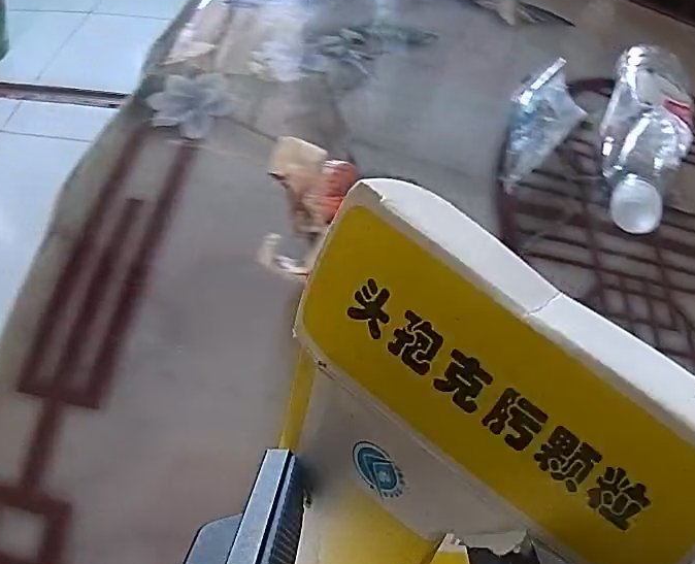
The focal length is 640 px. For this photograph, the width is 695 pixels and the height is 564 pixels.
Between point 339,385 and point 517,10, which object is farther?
point 517,10

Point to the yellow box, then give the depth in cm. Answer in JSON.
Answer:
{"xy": [514, 406], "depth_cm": 8.4}

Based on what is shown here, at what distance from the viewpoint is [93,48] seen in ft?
5.247

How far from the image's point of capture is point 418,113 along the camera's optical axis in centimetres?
41.3

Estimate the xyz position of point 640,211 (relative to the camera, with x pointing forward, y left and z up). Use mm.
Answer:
(362, -181, 45)

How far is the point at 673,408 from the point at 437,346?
0.035 m

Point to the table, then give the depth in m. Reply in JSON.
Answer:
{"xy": [142, 262], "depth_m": 0.303}

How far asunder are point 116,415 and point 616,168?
1.083 ft

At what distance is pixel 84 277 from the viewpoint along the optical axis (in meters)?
0.292

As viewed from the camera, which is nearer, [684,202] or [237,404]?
[237,404]

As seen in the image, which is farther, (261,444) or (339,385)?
(261,444)

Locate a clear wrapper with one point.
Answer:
[539, 123]

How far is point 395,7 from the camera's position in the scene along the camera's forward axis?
0.501 metres

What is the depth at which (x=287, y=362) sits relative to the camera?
28.4cm

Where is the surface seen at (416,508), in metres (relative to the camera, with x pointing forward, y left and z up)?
(0.102, -0.011, -0.038)

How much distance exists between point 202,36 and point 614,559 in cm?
43.7

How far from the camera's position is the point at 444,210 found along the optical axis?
0.095 meters

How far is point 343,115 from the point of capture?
39.7cm

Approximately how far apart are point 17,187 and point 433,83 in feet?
3.773

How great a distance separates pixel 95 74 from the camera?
153.3cm
